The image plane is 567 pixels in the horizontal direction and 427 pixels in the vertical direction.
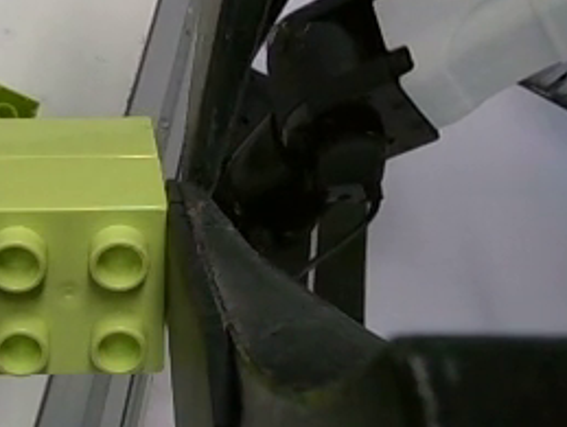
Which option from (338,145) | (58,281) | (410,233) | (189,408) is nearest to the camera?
(189,408)

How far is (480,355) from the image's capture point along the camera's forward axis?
1.46 inches

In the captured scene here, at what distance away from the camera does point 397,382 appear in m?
0.04

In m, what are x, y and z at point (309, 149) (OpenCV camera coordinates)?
(0.012, -0.032, 0.434)

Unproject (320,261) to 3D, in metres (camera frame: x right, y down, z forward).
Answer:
(0.019, 0.026, 0.512)

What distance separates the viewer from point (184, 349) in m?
0.11

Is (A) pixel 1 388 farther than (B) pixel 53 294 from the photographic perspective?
Yes

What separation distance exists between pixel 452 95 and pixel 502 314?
0.757ft

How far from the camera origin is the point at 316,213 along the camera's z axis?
483 millimetres

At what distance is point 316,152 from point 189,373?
32.6 cm

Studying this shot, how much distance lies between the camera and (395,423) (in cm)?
4.4

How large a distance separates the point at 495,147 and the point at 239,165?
29.1cm

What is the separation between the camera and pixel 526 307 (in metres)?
0.63

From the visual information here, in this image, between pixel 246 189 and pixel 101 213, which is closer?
pixel 101 213

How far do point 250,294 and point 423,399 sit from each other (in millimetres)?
55

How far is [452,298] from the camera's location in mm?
590

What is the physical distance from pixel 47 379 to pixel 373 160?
0.617 ft

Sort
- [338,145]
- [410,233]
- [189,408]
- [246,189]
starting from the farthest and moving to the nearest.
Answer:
[410,233] → [246,189] → [338,145] → [189,408]

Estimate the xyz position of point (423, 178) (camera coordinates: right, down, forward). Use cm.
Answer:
(9.5, -2.6, 63.8)

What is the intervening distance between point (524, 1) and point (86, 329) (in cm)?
30.7

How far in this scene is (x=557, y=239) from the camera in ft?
2.25

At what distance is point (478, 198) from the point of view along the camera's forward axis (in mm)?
659
